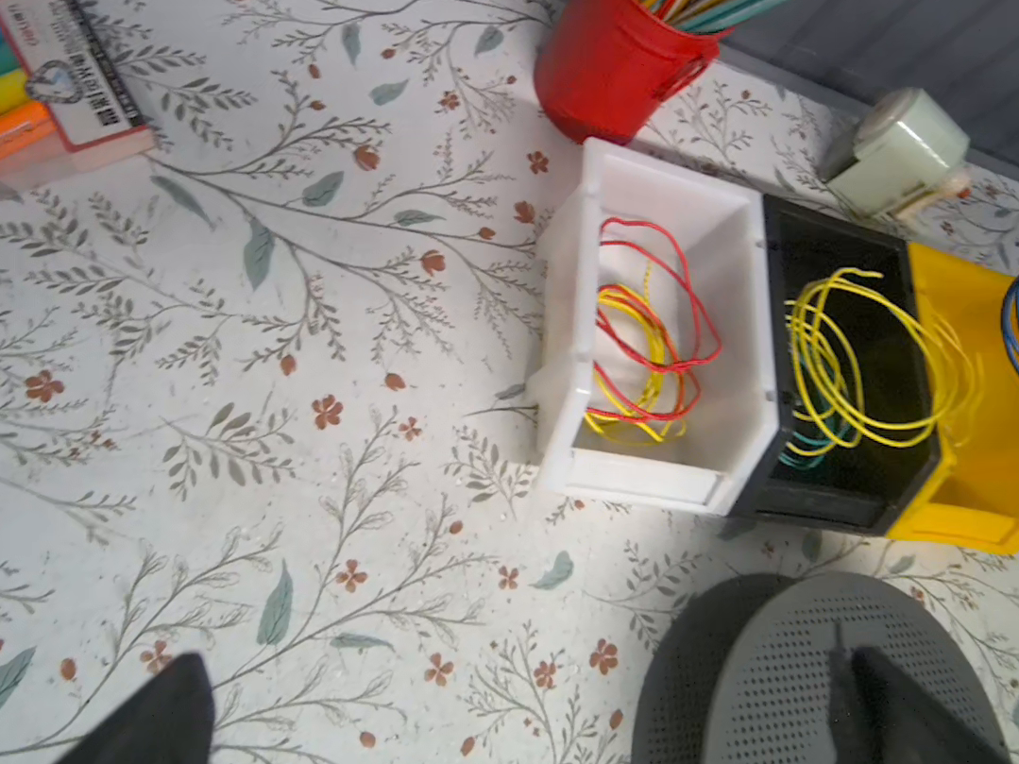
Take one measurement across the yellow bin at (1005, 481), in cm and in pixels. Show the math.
Physical span: about 18.3 cm
Edges: (979, 550), (999, 274)
Apparent span = sqrt((999 - 979)^2 + (550 - 274)^2) = 277 px
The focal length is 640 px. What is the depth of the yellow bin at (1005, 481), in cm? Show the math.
Distance = focal length * physical span / apparent span = 640 * 18.3 / 277 = 42.3 cm
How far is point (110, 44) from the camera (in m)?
0.359
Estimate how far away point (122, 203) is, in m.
0.336
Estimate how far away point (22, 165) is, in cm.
31.4
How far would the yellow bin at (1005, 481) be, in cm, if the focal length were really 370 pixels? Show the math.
Distance = focal length * physical span / apparent span = 370 * 18.3 / 277 = 24.4 cm
